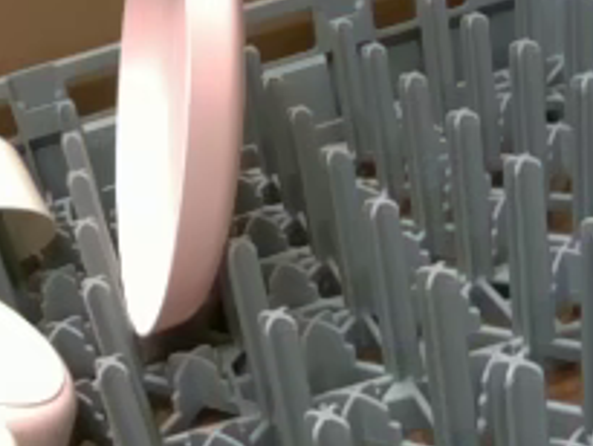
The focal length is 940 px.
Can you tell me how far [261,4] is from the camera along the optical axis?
566mm

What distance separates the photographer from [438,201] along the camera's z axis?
0.481 m

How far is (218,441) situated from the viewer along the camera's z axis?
337 millimetres

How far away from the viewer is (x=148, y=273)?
398 mm

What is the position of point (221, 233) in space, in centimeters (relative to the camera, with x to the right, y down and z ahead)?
(-2.7, 0.4, 32.5)

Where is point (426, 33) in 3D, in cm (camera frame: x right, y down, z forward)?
(7.2, -10.9, 58.3)

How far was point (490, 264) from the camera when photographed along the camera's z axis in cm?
44.2

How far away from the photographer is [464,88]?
575mm

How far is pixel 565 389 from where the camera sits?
38.1 cm

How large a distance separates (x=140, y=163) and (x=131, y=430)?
18.7 cm

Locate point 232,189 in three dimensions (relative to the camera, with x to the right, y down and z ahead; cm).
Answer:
(-2.2, -1.1, 31.8)

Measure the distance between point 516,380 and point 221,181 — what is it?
0.375 ft

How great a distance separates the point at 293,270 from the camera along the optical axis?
0.456 metres

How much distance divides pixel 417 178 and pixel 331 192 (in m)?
0.054

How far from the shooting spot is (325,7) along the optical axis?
1.886ft
